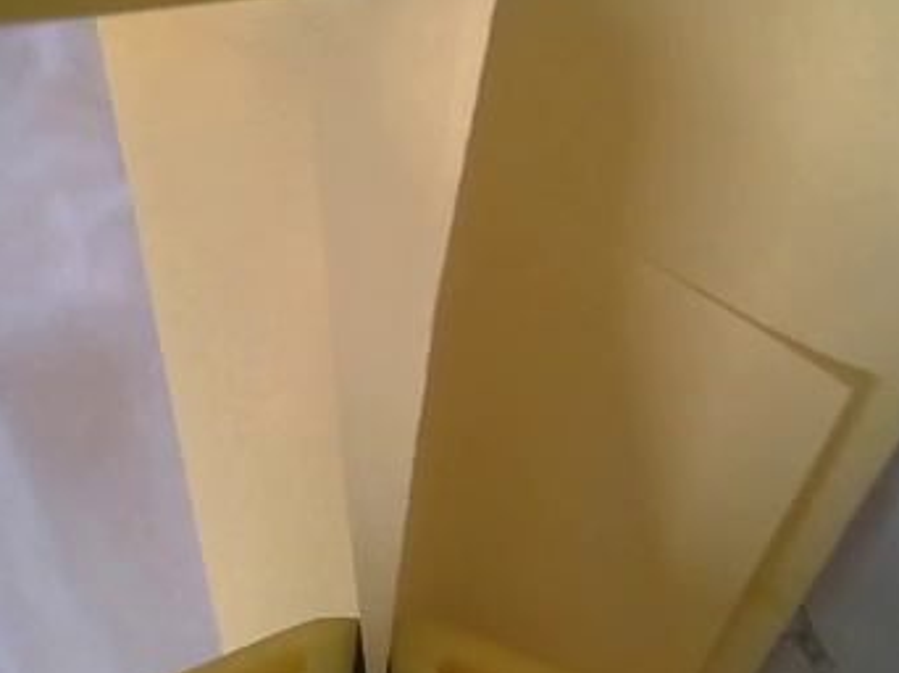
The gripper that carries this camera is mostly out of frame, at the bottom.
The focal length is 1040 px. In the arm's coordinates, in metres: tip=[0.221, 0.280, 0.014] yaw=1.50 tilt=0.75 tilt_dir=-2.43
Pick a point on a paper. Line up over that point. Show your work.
Paper: pixel (713, 166)
Going straight down, the gripper lands at: (402, 658)
Error right in the picture ≈ 0.031 m
Error up in the picture ≈ 0.043 m
Picture right, in the arm's axes = (cos(yaw), sin(yaw)) = (cos(1.50), sin(1.50)) = (0.071, 0.997)
Picture up, in the arm's axes = (-sin(yaw), cos(yaw)) = (-0.997, 0.071)
Move = error right × picture right + error up × picture up = 0.031 × (0.071, 0.997) + 0.043 × (-0.997, 0.071) = (-0.041, 0.034) m
Target = tip + move = (0.221, 0.280) + (-0.041, 0.034) = (0.180, 0.314) m
Length of the move = √((-0.041)² + 0.034²) = 0.053 m
Lined up to begin with (within 0.02 m)? 0.053 ≥ 0.02, so no
